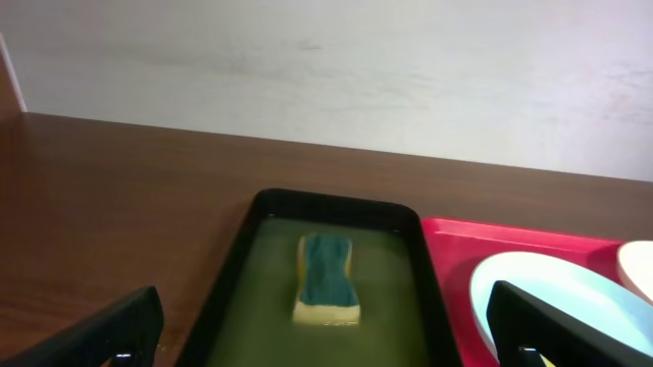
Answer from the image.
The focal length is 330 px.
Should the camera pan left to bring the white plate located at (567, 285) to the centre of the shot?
no
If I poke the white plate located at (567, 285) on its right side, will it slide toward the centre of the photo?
yes
